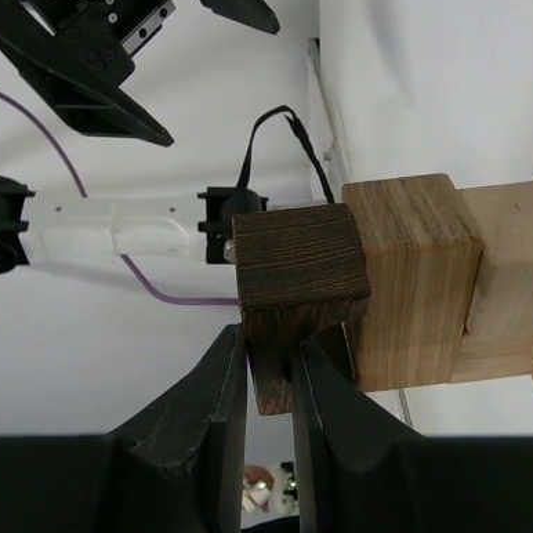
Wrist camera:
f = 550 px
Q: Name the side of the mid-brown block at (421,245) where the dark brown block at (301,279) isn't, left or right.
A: Right
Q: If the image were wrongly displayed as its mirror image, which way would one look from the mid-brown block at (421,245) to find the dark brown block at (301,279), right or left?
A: Right
